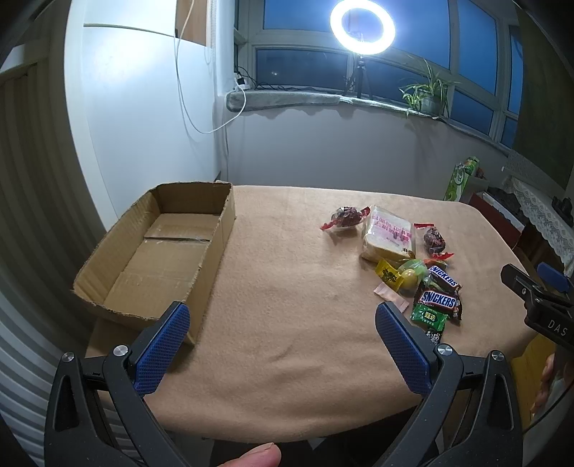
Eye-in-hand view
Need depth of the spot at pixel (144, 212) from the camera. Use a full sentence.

The distance between the lens and the spot at pixel (144, 212) is 13 in.

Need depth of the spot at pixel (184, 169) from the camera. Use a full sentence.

The distance between the lens and the spot at pixel (184, 169) is 21 in.

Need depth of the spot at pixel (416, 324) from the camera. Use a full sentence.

The distance between the lens and the spot at pixel (416, 324) is 9 in.

